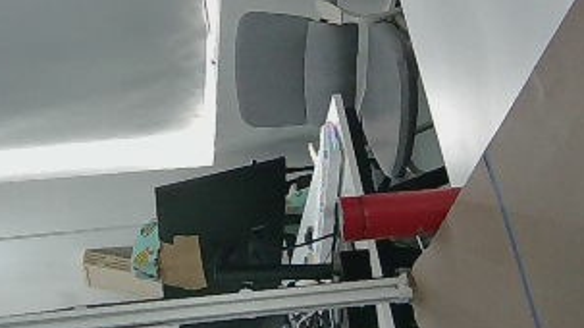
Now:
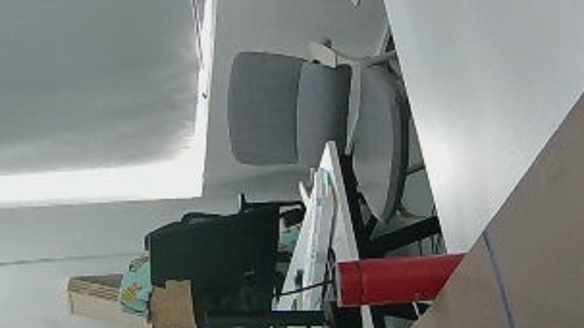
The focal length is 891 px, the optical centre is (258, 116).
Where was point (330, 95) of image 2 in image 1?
[338, 53]
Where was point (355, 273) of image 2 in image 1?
[357, 207]
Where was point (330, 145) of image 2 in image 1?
[336, 98]
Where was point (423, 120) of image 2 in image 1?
[425, 58]
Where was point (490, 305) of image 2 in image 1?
[492, 227]
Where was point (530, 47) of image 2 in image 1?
out of view
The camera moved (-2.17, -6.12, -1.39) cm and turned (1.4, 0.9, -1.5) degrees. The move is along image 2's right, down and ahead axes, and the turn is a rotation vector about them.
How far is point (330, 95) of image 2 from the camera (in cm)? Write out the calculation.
Match in image 1: (338, 53)
Lens distortion: small
Without the rotation = (338, 53) rotated by (-1.4, -0.9, 1.5) degrees = (325, 77)
Shift in y = 77 - 95 = -18 px
Pixels from centre = 77 - 116 = -39 px
Depth = (focal length · move down - pixels from centre · move ahead) / shift = (891 · (-6.12) - (-39) · (-1.39)) / (-18) = (-5452.92 - 54.21) / (-18) = -5507.13 / (-18) = 306.0 cm
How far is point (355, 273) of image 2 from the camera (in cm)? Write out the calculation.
Match in image 1: (357, 207)
Lens distortion: small
Without the rotation = (357, 207) rotated by (-1.4, -0.9, 1.5) degrees = (340, 231)
Shift in y = 231 - 273 = -42 px
Pixels from centre = 231 - 116 = 115 px
Depth = (focal length · move down - pixels from centre · move ahead) / shift = (891 · (-6.12) - 115 · (-1.39)) / (-42) = (-5452.92 - (-159.85)) / (-42) = -5293.07 / (-42) = 126.0 cm
